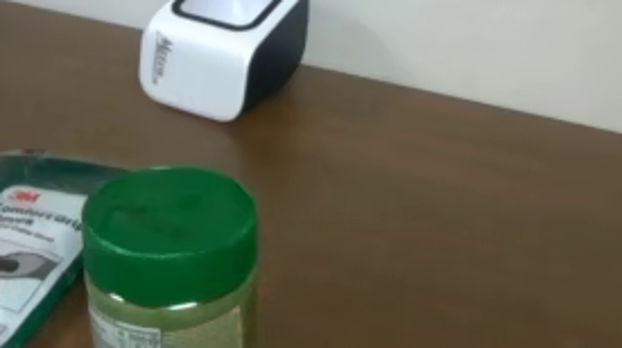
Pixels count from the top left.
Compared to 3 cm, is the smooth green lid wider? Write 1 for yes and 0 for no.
1
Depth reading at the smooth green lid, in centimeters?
Roughly 28.1 cm.
